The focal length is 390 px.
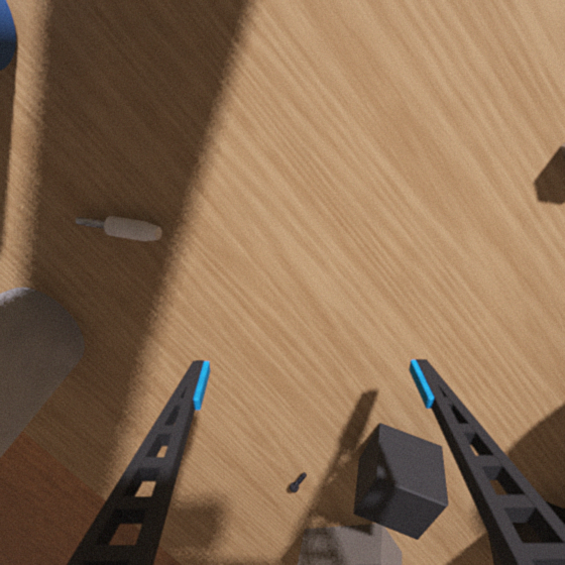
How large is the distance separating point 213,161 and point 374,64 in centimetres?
7.0

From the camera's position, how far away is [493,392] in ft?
0.57

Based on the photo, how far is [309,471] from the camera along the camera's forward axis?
0.24 m

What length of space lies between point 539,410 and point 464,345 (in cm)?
4.7

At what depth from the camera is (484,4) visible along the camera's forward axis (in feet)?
0.37

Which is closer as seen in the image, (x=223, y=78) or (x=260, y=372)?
(x=223, y=78)

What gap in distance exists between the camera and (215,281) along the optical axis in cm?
18.6

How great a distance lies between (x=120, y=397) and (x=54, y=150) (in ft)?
0.50

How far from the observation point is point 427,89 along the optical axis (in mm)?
127

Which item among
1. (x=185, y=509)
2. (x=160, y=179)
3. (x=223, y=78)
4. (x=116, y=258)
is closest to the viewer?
(x=223, y=78)

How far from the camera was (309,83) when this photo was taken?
135 mm

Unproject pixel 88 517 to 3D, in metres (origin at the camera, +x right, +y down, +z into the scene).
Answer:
(-1.155, 1.395, 2.293)

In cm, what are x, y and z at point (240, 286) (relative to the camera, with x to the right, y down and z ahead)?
(-2.0, 0.2, 18.3)

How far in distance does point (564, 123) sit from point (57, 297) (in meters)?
0.25

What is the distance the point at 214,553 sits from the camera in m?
0.32

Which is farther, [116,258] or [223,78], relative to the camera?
[116,258]

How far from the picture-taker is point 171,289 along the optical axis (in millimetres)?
195
